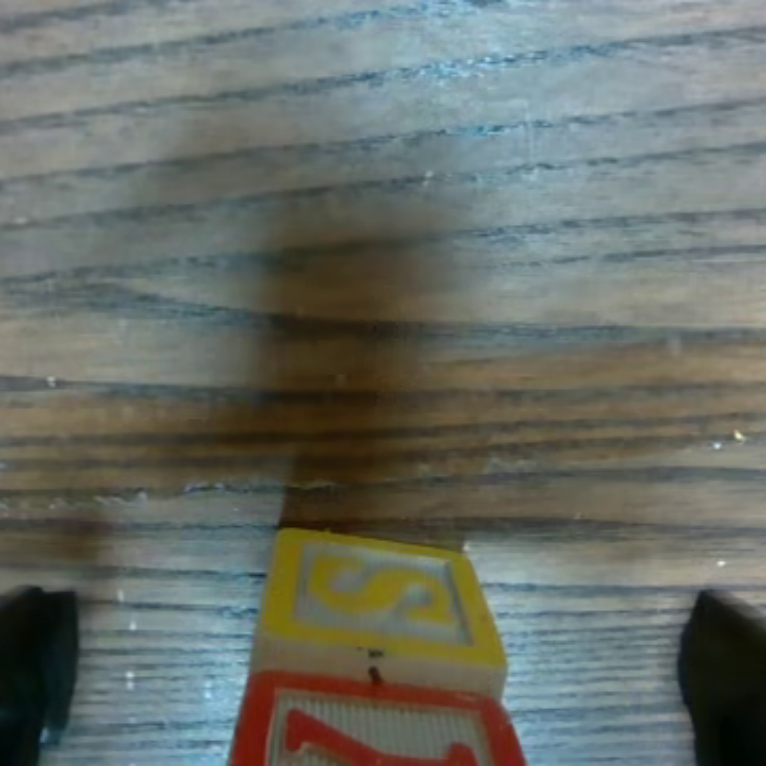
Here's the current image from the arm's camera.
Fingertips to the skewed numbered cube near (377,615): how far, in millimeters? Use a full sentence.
The distance from the fingertips to the skewed numbered cube near (377,615) is 10 mm.
